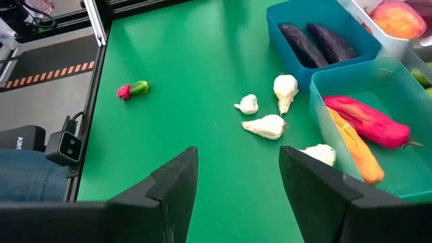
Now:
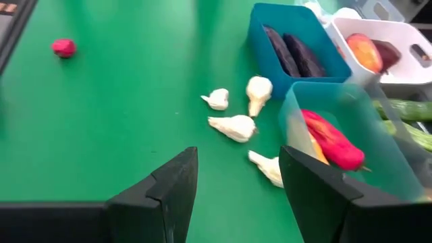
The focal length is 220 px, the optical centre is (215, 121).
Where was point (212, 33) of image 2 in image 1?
[236, 45]
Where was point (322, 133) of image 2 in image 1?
[357, 115]
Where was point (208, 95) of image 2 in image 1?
[239, 103]
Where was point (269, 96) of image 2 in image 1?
[296, 91]
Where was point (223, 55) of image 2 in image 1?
[249, 63]
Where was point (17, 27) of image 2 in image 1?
[95, 85]
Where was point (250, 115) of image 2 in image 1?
[281, 112]
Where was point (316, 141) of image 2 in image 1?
[351, 125]
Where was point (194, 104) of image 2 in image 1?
[229, 113]
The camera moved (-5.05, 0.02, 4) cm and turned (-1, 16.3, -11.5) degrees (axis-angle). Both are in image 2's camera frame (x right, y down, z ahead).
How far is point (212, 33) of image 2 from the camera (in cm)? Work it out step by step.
Same point in image 1: (236, 45)
Lens distortion: small
With the camera's turn undone = (236, 45) rotated by (1, -16.3, 11.5) degrees = (189, 40)
Parallax in x = 189 - 212 = -23 px
Pixels from centre = 189 - 215 = -26 px
Depth = (focal length * move right - pixels from centre * move ahead) / parallax = (220 * (-5.05) - (-26) * 4) / (-23) = (-1111 - (-104)) / (-23) = -1007 / (-23) = 43.8 cm
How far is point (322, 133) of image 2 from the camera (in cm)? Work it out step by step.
Same point in image 1: (357, 115)
Lens distortion: small
With the camera's turn undone = (357, 115) rotated by (1, -16.3, 11.5) degrees = (280, 131)
Parallax in x = 280 - 322 = -42 px
Pixels from centre = 280 - 215 = 65 px
Depth = (focal length * move right - pixels from centre * move ahead) / parallax = (220 * (-5.05) - 65 * 4) / (-42) = (-1111 - 260) / (-42) = -1371 / (-42) = 32.6 cm
